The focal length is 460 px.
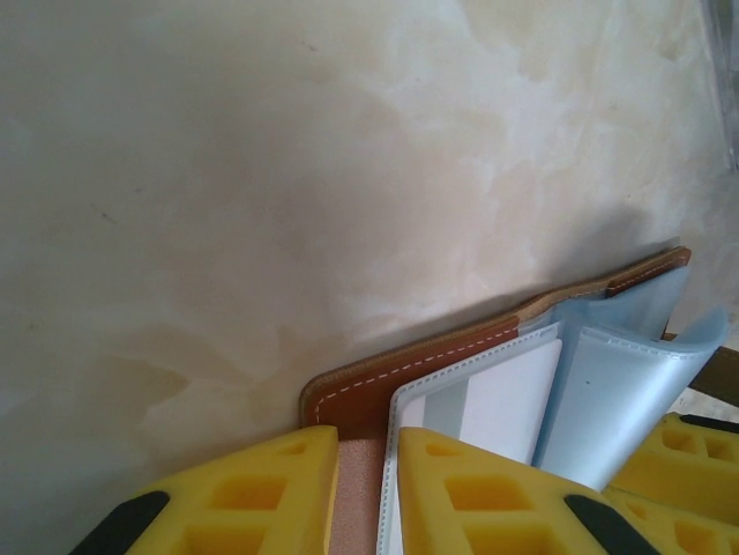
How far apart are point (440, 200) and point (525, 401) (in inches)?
2.68

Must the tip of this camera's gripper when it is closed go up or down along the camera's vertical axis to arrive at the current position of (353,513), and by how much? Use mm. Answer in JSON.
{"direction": "down", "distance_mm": 18}

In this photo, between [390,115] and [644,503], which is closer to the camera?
[390,115]

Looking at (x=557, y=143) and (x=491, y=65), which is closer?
(x=491, y=65)

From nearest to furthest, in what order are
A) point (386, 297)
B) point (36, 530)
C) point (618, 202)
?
point (36, 530) < point (386, 297) < point (618, 202)

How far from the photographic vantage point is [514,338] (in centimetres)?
11.2

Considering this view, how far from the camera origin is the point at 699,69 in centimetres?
13.1

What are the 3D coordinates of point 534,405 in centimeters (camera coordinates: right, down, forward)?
(4.9, 3.5, 13.0)

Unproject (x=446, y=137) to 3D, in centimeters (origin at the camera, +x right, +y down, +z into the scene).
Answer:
(1.6, -2.7, 8.5)

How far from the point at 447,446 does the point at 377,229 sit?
41mm

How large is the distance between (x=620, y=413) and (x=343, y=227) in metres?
0.099

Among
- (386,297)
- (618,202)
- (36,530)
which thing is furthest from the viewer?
(618,202)

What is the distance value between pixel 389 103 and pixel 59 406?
0.220 feet

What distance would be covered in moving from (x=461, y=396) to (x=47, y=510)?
8.0cm

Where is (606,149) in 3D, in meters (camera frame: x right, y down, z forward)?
(0.064, -0.034, 0.118)

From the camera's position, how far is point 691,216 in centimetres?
16.8

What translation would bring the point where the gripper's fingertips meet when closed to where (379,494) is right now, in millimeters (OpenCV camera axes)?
(3, 14, 9)

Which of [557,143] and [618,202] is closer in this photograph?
[557,143]

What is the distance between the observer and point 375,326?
0.302ft

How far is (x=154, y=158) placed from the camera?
5.8cm

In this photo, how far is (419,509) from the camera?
2.54 inches

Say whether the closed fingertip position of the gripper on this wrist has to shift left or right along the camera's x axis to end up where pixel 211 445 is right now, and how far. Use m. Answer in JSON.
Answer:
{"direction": "left", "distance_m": 0.027}

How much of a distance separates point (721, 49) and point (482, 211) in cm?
10.3

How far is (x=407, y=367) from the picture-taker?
9.4cm

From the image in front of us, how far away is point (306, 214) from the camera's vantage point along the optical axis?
0.074 m

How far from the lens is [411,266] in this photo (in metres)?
0.092

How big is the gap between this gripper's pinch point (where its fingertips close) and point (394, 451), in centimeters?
0.8
